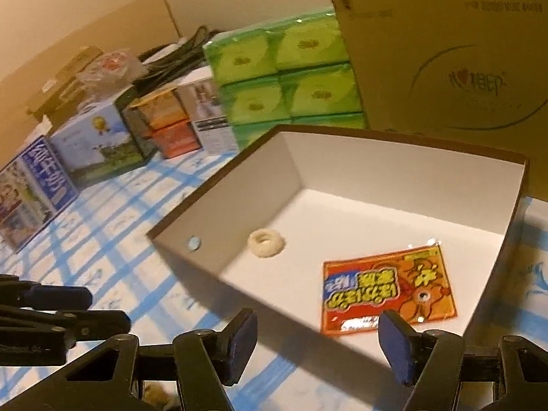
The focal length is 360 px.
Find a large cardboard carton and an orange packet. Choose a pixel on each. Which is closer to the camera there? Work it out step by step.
Large cardboard carton: at (496, 58), depth ~ 32.1 cm
Orange packet: at (388, 290), depth ~ 37.6 cm
Depths: 32.1 < 37.6
Closer to the camera: large cardboard carton
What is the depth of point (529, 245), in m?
0.360
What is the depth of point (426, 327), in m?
0.331
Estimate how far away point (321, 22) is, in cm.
46.8
